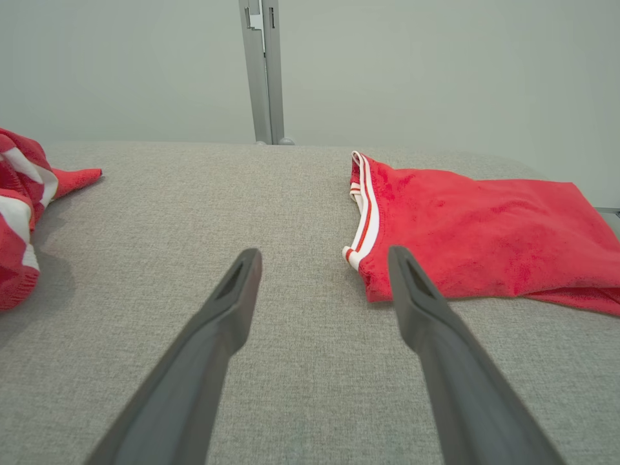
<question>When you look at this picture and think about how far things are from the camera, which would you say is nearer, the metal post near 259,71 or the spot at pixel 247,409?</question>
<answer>The spot at pixel 247,409 is closer.</answer>
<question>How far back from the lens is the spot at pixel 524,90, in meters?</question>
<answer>The depth is 0.66 meters.</answer>
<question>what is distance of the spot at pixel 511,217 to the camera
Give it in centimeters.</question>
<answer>Approximately 25 centimeters.</answer>
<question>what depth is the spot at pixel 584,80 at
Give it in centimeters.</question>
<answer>It's about 63 centimeters away.</answer>
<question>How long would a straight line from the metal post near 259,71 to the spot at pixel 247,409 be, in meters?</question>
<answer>0.65 meters</answer>
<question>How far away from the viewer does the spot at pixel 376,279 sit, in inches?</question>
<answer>It's 8 inches away.</answer>
